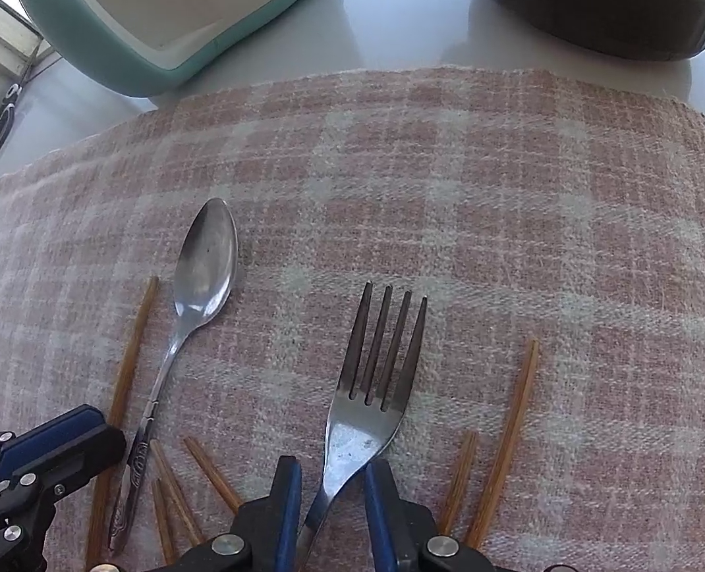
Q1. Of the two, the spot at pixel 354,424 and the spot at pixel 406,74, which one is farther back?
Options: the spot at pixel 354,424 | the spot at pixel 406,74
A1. the spot at pixel 406,74

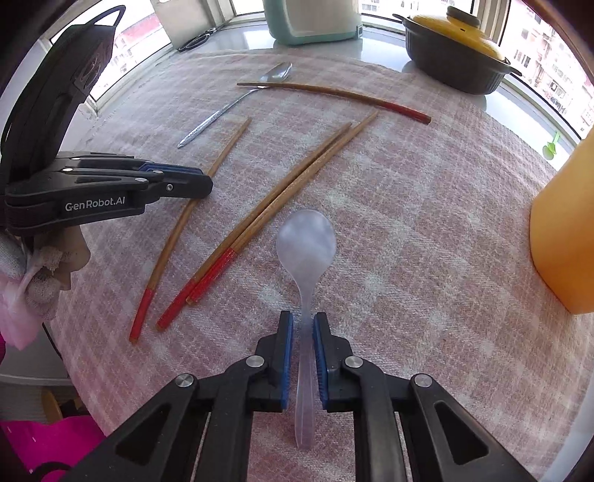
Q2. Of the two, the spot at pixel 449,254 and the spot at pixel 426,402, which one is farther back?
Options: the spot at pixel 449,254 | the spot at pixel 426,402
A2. the spot at pixel 449,254

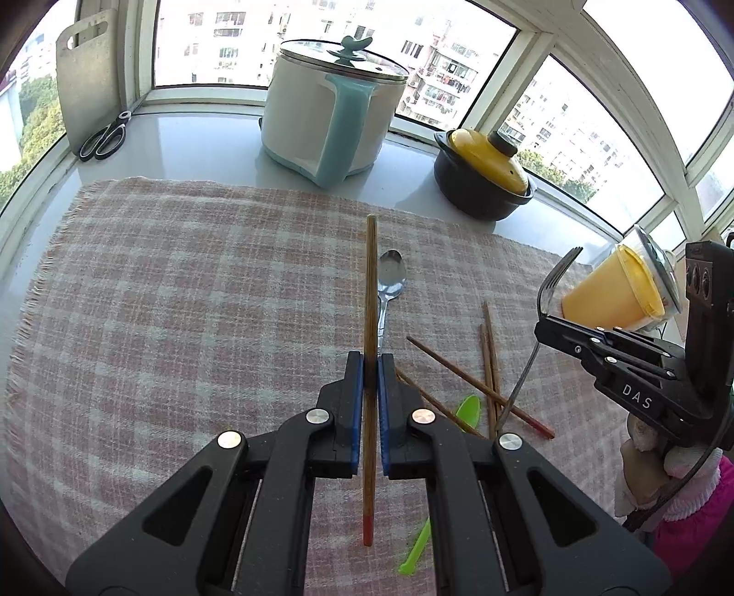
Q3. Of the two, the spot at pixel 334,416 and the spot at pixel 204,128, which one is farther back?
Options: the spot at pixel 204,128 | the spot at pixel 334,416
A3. the spot at pixel 204,128

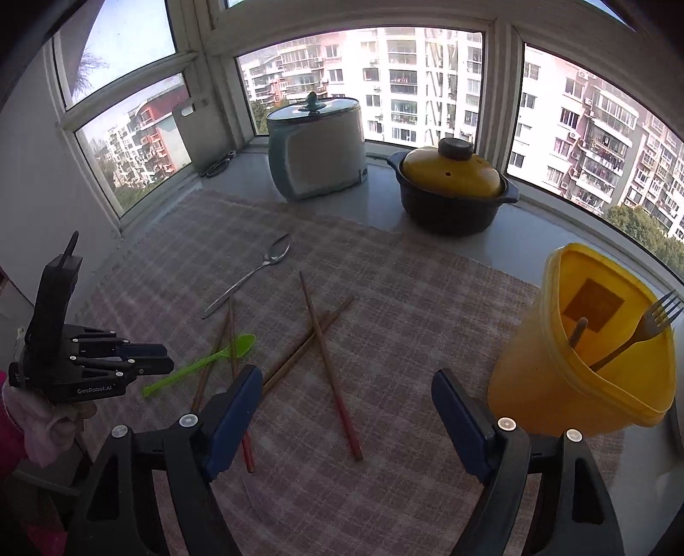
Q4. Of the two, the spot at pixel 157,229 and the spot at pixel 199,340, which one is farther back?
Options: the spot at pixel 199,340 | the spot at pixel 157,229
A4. the spot at pixel 157,229

